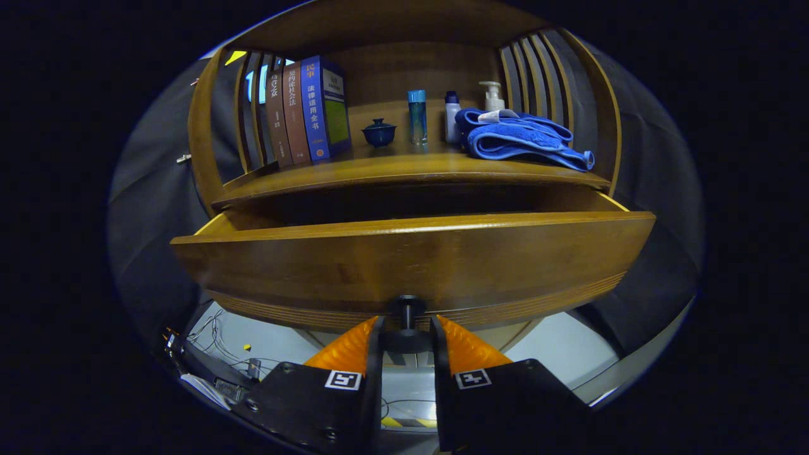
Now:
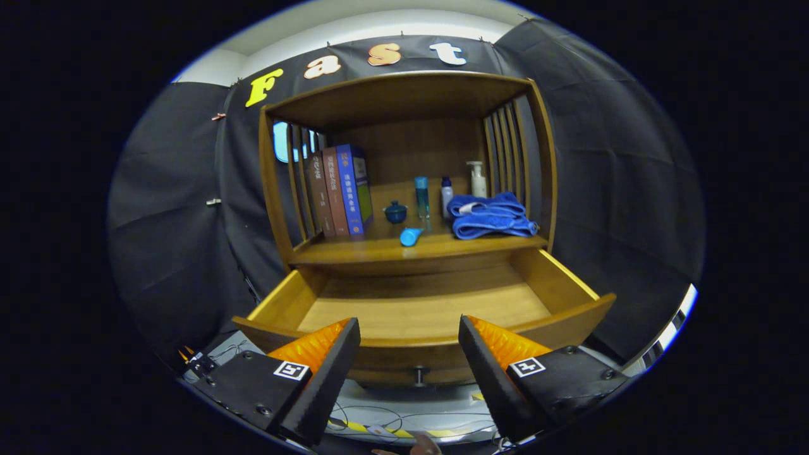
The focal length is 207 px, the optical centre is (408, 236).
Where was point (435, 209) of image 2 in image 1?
[435, 134]
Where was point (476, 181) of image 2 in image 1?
[492, 103]
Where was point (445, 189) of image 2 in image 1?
[450, 107]
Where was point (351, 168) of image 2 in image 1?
[318, 79]
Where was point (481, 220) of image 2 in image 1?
[515, 132]
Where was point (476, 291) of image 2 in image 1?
hidden
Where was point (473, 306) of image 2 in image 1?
hidden
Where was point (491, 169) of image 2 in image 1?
[509, 95]
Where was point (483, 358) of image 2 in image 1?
on the gripper
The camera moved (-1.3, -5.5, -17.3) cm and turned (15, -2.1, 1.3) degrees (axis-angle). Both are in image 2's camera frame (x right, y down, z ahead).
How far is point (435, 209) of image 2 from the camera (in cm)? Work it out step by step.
Match in image 1: (435, 134)
Lens distortion: too large to triangulate
Depth: about 67.5 cm
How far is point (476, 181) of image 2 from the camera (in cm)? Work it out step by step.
Match in image 1: (492, 103)
Lens distortion: too large to triangulate
Depth: about 56.4 cm
